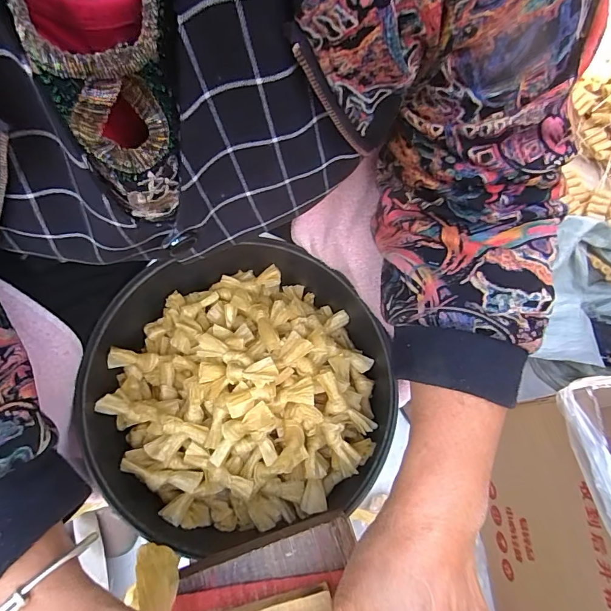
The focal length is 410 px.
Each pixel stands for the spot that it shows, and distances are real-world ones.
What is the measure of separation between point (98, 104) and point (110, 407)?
344 mm

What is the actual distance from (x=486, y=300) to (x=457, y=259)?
3.1 centimetres

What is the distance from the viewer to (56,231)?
226mm

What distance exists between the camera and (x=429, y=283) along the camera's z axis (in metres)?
0.250

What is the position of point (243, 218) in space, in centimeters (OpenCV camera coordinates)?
(-3.9, -5.5, 26.1)

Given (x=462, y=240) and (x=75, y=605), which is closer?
(x=75, y=605)

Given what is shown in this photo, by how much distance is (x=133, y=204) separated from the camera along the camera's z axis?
20.4 cm

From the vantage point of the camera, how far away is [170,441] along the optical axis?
40.8cm

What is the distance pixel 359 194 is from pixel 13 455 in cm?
30.5

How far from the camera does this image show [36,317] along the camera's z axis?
1.084ft

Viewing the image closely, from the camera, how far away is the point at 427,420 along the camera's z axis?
239 millimetres

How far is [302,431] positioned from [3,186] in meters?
0.311

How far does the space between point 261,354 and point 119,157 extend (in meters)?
0.279

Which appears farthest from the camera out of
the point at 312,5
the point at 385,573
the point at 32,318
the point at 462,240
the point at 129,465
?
the point at 129,465

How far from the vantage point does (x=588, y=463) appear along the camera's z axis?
43.5 cm

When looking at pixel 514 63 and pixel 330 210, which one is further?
pixel 330 210

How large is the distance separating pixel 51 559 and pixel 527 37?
0.330 meters

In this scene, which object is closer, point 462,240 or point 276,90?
point 276,90

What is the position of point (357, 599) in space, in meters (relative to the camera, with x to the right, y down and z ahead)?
(0.027, 0.153, 0.214)

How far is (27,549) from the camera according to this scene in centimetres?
19.9

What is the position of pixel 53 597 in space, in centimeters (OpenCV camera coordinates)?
(-11.8, 13.7, 19.2)

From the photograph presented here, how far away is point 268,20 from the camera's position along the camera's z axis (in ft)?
0.518

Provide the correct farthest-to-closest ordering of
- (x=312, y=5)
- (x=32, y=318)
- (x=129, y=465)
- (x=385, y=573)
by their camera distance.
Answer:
(x=129, y=465)
(x=32, y=318)
(x=385, y=573)
(x=312, y=5)
